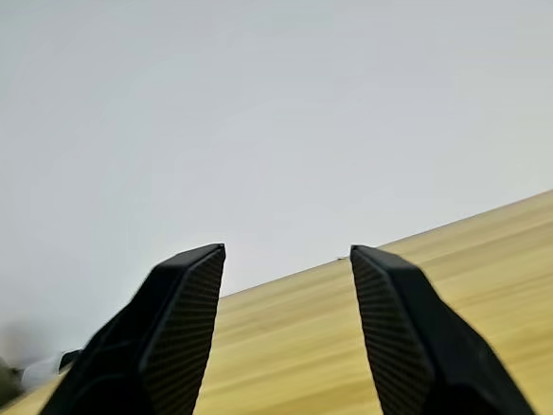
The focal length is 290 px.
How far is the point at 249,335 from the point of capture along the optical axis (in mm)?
437

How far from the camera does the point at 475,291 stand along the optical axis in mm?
362

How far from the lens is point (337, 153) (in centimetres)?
67.7

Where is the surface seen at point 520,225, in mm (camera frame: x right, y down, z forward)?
(480, 35, 561)

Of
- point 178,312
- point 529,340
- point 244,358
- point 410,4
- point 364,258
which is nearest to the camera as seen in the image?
point 178,312

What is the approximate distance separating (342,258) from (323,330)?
1.158ft

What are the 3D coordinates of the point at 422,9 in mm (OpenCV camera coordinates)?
(300, -404, 608)

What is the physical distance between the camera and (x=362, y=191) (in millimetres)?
694

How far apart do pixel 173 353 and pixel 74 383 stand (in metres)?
0.018

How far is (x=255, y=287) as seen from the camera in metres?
0.702

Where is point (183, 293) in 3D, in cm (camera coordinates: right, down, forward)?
(-2.2, 2.0, 6.6)

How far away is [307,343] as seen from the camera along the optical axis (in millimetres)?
364

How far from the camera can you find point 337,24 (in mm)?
619

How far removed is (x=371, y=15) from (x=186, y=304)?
28.37 inches

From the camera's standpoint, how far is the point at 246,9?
24.34 inches

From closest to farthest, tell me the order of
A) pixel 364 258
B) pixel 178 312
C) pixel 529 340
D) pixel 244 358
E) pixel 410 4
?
pixel 178 312 < pixel 364 258 < pixel 529 340 < pixel 244 358 < pixel 410 4

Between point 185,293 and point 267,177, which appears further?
point 267,177

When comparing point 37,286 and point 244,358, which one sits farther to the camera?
point 37,286

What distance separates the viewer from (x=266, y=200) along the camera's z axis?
703mm

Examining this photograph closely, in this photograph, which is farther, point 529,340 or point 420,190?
point 420,190

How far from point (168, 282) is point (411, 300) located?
5.5 cm

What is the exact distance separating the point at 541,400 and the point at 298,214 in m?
0.548

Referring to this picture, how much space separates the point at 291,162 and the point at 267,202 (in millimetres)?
111
